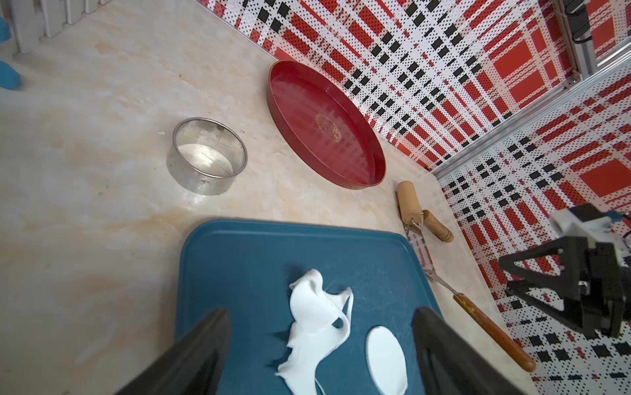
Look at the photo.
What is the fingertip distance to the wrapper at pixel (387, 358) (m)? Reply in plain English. The fingertips are 0.218 m from the wrapper at pixel (387, 358).
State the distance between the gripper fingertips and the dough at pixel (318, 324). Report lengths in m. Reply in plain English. 0.140 m from the fingertips.
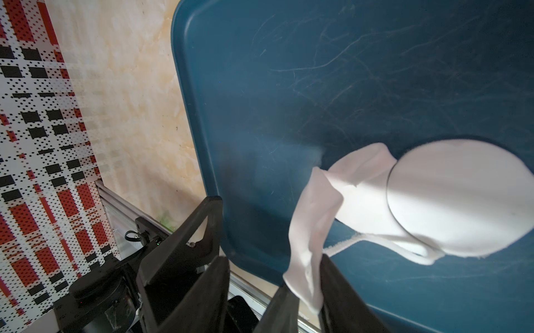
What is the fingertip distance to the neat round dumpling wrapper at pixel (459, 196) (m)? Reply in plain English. The fingertips are 0.113 m from the neat round dumpling wrapper at pixel (459, 196).
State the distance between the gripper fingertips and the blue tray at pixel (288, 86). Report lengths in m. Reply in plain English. 0.116 m from the fingertips.
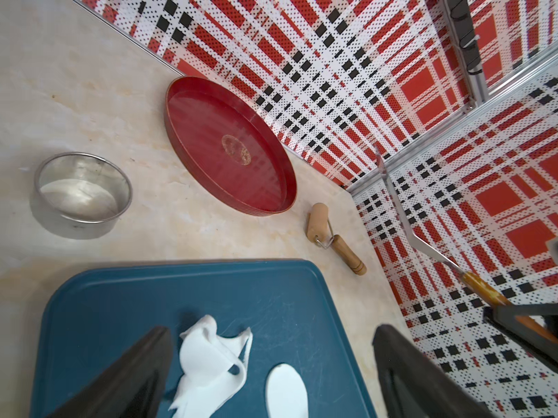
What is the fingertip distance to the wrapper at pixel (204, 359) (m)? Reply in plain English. The fingertips are 0.162 m from the wrapper at pixel (204, 359).
